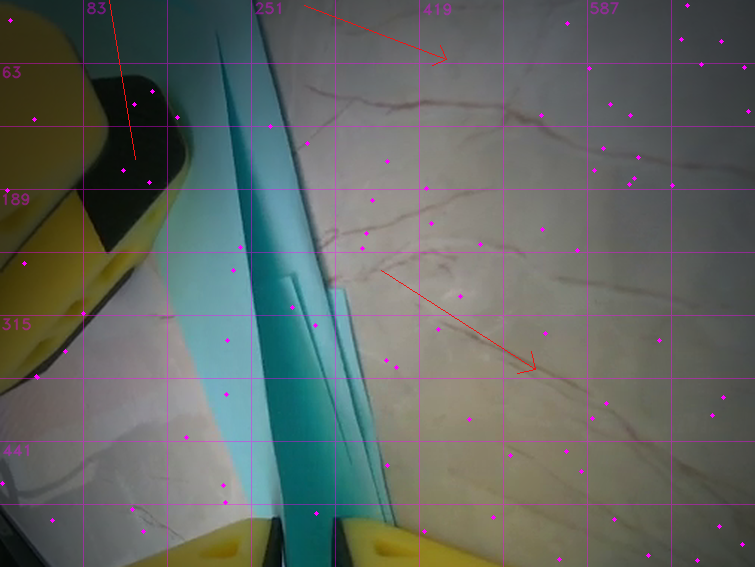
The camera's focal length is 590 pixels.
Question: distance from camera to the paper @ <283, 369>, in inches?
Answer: 3.6 inches

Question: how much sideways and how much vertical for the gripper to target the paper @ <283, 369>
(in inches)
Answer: Left 0.2 inches / up 1.0 inches

